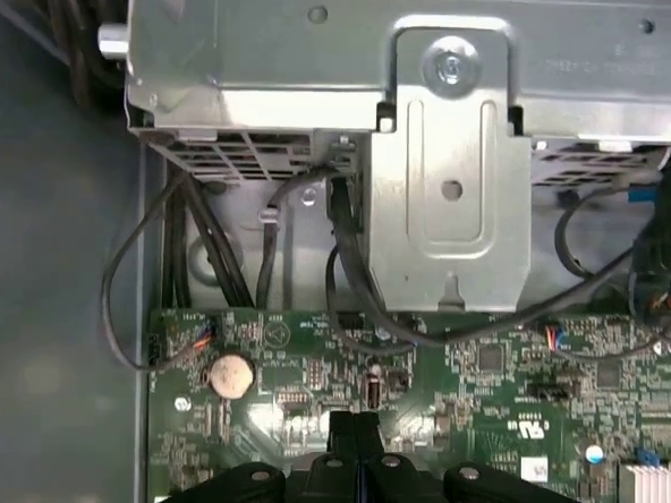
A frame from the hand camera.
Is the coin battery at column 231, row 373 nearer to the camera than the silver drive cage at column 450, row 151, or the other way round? The silver drive cage
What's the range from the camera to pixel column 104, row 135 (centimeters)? 16.8 cm
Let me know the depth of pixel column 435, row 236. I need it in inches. 5.2 in
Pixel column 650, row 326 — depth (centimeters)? 21.4 cm
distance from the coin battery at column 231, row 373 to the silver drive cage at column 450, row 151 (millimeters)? 138 mm
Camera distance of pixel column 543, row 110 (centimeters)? 13.8 cm
